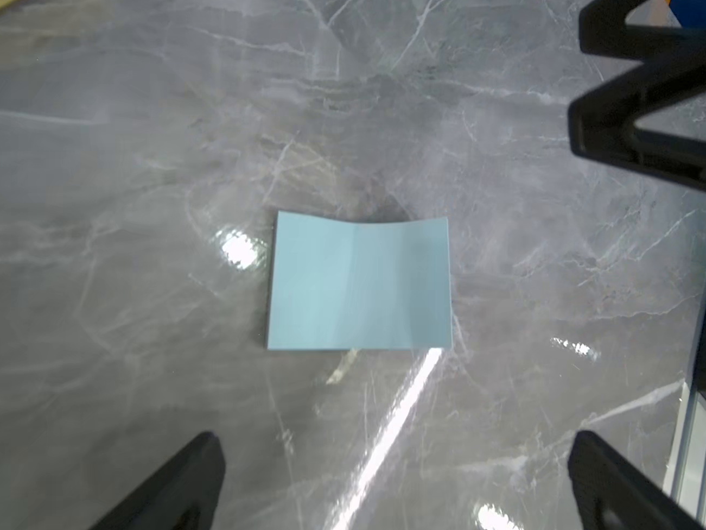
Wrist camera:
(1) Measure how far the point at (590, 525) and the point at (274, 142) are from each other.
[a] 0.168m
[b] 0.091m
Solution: [a]
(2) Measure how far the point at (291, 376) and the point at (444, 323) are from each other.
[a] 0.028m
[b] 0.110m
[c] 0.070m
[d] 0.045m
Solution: [c]
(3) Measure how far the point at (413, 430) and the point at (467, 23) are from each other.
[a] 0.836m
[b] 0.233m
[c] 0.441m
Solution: [b]
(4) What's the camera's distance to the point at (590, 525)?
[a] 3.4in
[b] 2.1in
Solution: [a]
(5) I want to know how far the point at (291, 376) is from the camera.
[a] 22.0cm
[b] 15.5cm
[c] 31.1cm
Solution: [b]
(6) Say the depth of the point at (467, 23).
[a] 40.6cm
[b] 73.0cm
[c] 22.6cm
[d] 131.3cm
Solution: [c]
